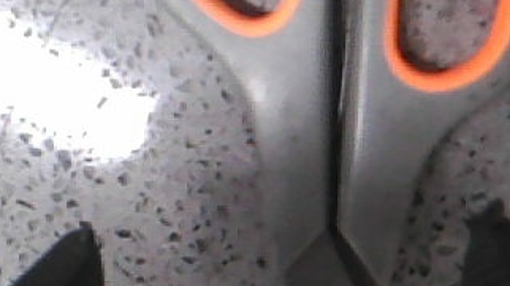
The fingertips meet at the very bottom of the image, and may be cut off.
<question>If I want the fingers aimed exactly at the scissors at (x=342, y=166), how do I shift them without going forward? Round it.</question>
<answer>1cm to the right, then 1cm up</answer>
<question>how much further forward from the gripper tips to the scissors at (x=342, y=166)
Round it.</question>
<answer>3cm</answer>
